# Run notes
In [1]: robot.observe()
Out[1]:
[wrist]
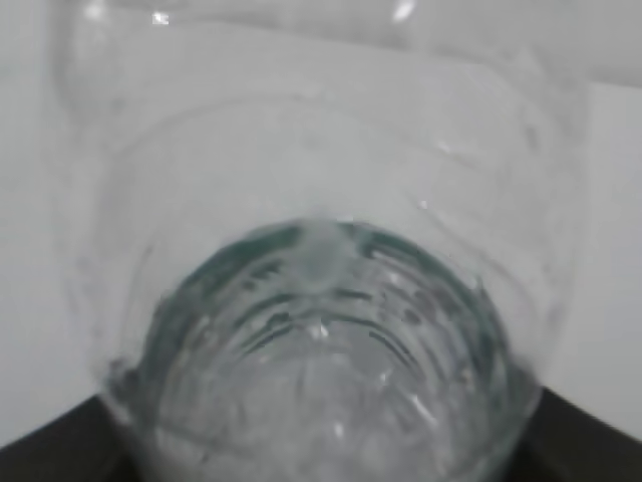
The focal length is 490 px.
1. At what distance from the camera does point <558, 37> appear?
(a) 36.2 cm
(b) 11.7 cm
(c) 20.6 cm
a
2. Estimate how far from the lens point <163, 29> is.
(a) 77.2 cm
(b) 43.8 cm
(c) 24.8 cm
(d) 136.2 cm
b
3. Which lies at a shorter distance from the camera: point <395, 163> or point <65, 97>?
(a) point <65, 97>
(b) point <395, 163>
b
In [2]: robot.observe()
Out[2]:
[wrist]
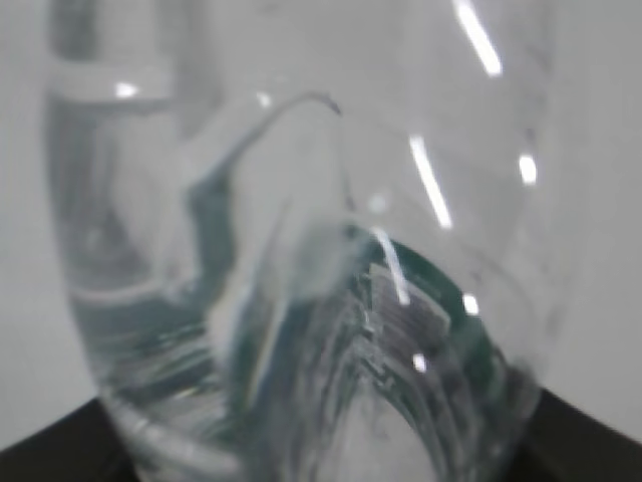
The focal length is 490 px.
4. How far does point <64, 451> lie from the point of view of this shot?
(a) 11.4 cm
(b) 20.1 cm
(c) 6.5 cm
c
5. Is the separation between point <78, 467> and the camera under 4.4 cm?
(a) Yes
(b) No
b
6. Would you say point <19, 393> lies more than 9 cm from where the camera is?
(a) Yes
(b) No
a
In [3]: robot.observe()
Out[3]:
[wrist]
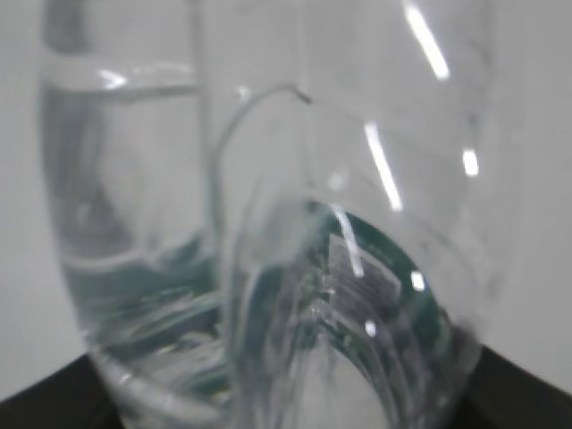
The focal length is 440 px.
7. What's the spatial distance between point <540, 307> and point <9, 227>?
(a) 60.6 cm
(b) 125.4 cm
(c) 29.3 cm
c
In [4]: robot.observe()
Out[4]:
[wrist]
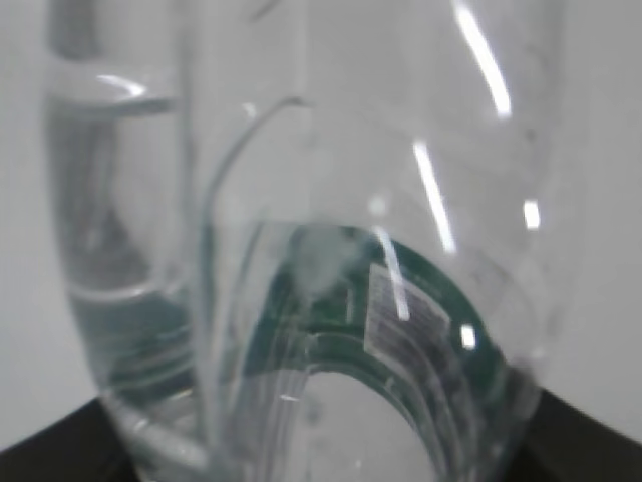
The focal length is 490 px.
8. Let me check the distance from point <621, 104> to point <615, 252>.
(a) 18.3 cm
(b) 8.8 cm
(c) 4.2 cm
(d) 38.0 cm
b
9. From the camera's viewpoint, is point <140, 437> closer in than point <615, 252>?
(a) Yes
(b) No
a
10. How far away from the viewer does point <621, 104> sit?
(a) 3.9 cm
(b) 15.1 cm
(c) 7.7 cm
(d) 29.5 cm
d
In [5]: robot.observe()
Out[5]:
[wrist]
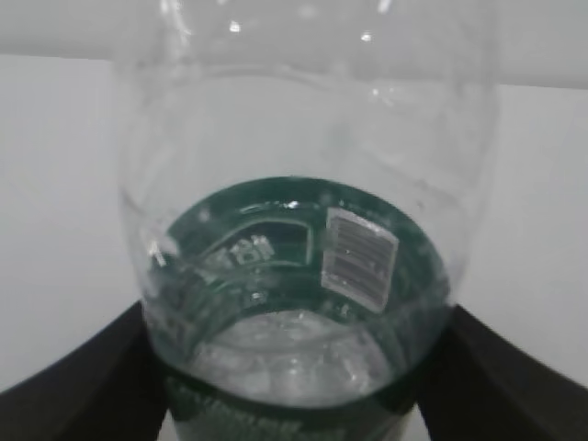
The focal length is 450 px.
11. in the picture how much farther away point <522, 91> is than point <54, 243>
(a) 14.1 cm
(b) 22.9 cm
a
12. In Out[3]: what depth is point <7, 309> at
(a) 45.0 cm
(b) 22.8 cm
b
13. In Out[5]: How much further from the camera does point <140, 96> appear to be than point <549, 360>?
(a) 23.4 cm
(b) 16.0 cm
b
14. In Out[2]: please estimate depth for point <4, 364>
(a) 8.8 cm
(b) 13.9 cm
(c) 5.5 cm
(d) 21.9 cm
d
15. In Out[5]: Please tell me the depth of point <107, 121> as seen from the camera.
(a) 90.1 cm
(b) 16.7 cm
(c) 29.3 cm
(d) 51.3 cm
c
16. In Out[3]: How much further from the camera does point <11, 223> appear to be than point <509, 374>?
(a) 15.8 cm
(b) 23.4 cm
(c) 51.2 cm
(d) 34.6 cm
a
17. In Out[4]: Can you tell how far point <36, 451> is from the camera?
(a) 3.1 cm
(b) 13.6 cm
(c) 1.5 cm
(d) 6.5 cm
d
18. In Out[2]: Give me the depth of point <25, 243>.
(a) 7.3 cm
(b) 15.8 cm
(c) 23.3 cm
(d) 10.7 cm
c
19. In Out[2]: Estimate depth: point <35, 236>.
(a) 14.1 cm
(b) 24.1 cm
b
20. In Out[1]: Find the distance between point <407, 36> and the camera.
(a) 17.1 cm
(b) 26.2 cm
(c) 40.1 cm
c
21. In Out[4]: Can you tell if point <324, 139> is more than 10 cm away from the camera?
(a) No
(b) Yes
b
